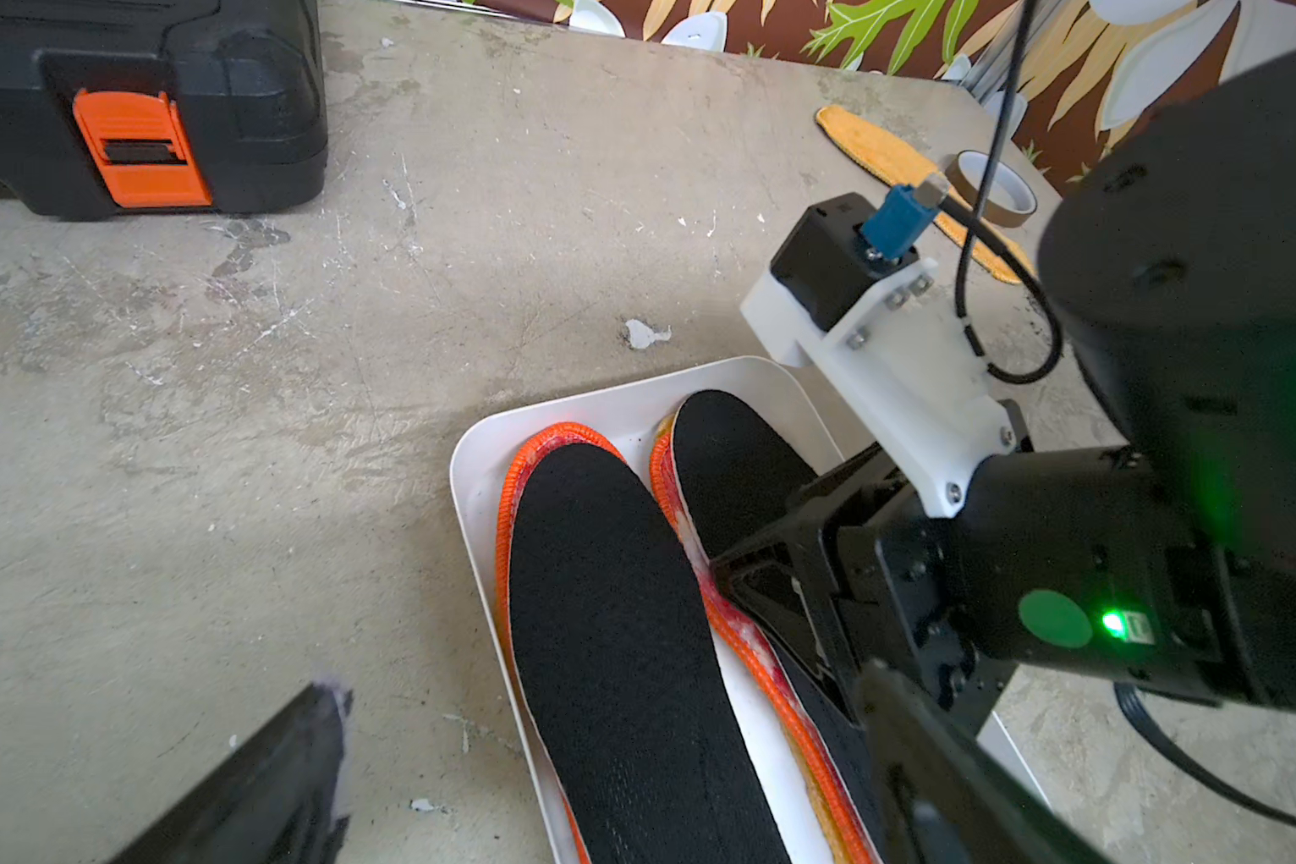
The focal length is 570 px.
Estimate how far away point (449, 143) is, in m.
0.39
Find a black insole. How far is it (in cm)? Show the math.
Location: (606, 613)
Edge pixels: (536, 726), (717, 663)
Size in the image = sqrt((717 - 536)**2 + (726 - 663)**2) = 192 px
Real size ~ 7.2 cm
Distance from the camera = focal length * real size / size in the image = 570 * 7.2 / 192 = 21.4 cm
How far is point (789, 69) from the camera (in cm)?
59.5
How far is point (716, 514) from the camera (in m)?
0.27
